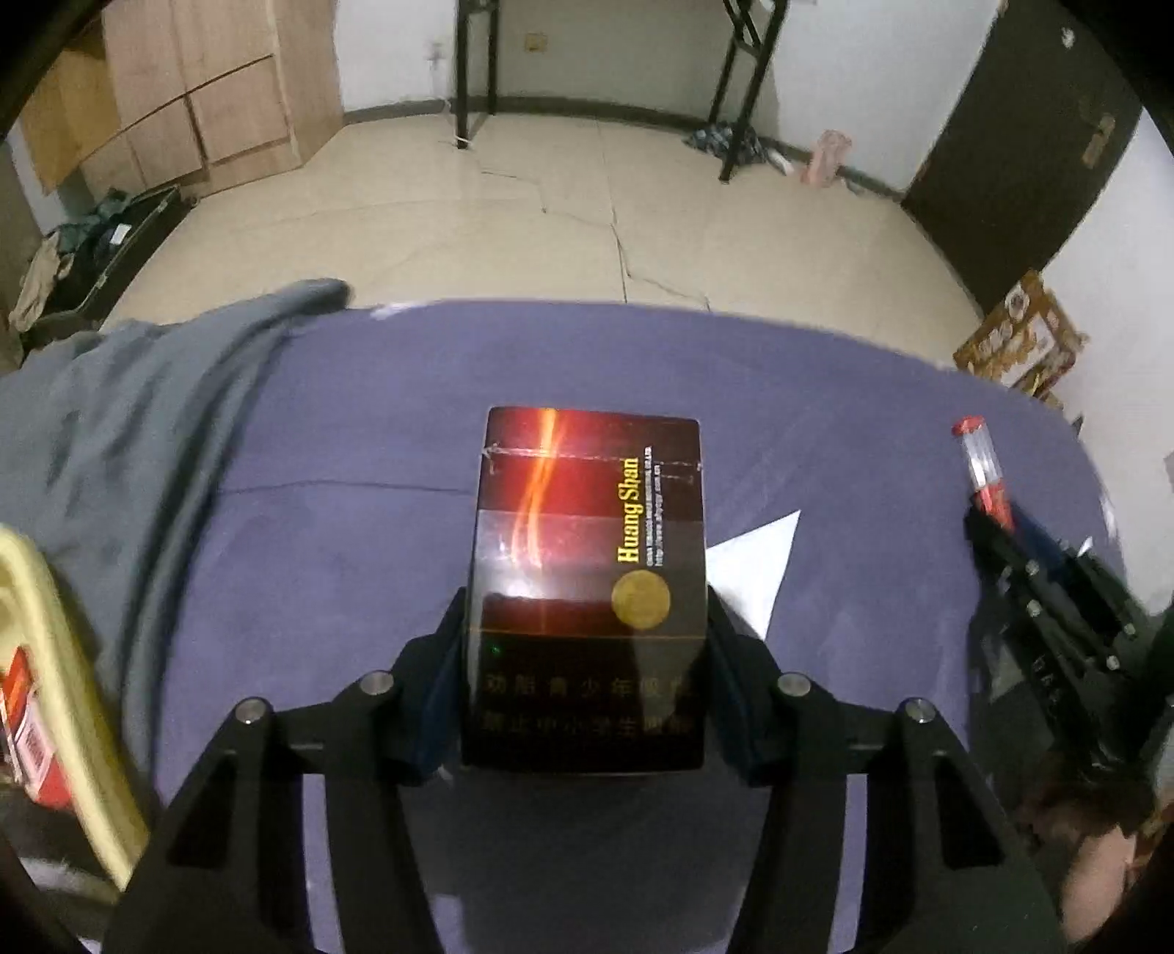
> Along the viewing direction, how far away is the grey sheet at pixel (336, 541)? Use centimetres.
12.9 centimetres
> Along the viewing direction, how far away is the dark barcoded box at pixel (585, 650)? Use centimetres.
8.9 centimetres
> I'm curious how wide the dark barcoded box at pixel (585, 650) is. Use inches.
2.1 inches
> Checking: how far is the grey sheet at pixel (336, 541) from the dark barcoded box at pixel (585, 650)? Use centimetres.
9.0 centimetres
